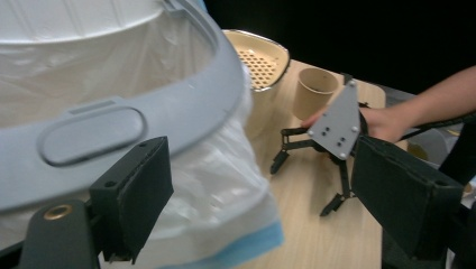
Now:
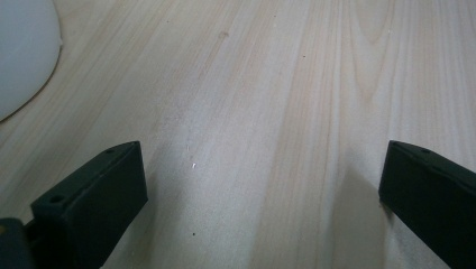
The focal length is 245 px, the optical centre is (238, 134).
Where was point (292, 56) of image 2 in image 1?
[298, 225]
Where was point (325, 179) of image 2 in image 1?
out of view
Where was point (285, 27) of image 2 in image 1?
[297, 209]
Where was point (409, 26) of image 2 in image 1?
[346, 215]
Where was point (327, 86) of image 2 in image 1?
[310, 241]
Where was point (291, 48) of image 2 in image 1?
[298, 221]
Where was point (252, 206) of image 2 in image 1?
out of view
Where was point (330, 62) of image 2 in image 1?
[313, 230]
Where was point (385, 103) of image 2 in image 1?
[331, 252]
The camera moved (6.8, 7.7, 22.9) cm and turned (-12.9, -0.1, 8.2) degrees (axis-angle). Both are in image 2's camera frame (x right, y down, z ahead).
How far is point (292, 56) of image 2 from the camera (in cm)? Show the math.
In image 1: (298, 225)
Lens distortion: small
With the camera's turn undone = (298, 225) rotated by (12.9, 0.1, -8.2) degrees = (303, 158)
Shift in y = 158 − 56 = 102 px
Pixels from centre = 158 − 134 = 24 px
Depth = (focal length × move down − pixels from centre × move ahead) ÷ shift = (245 × 7.7 − 24 × 22.9) ÷ 102 = (1886.5 − 549.6) ÷ 102 = 1336.9 ÷ 102 = 13.1 cm
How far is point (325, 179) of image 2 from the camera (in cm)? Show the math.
In image 1: out of view, so can't triangulate
Depth ≈ 10.0 cm
